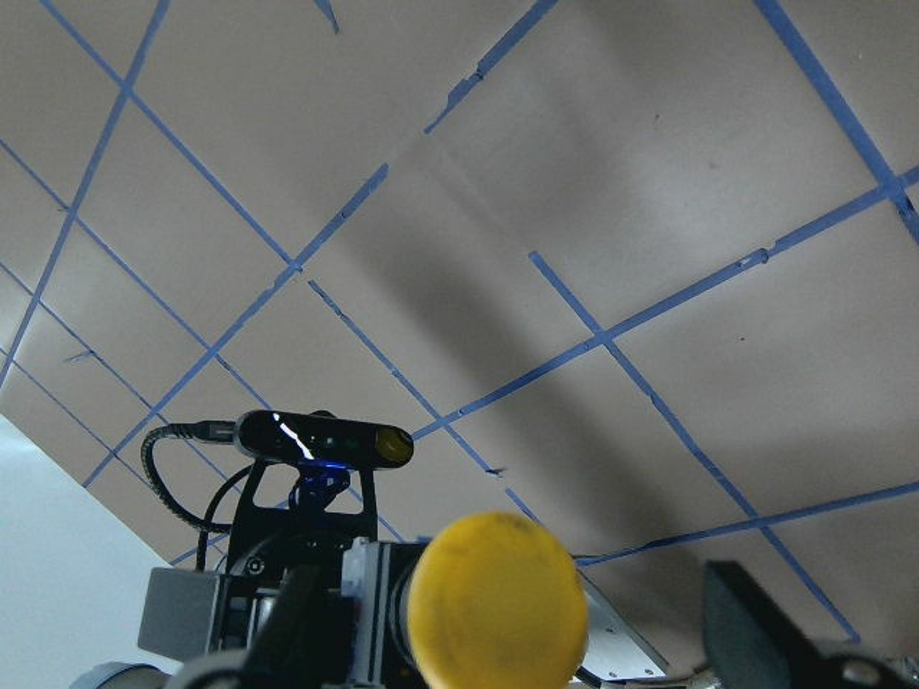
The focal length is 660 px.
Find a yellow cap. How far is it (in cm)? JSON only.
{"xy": [496, 596], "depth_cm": 13.0}
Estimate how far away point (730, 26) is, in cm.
42.2
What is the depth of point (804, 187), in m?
0.46
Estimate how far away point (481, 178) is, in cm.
55.8
